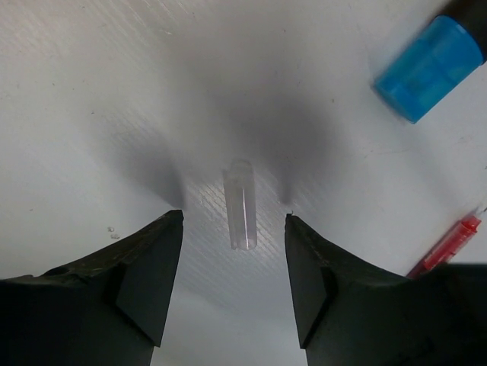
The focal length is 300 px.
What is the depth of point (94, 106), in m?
0.13
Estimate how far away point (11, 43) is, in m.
0.12
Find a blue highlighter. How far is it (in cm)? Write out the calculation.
Position in the image: (447, 52)
Edges: (420, 35), (464, 78)
Size in pixels = sqrt((464 - 420)^2 + (78 - 35)^2) = 62 px
Physical size: about 2.5 cm
Depth = focal length * physical size / size in pixels = 300 * 2.5 / 62 = 12.1 cm
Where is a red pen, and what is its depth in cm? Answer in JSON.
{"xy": [460, 234], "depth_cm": 16.8}
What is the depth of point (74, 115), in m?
0.13
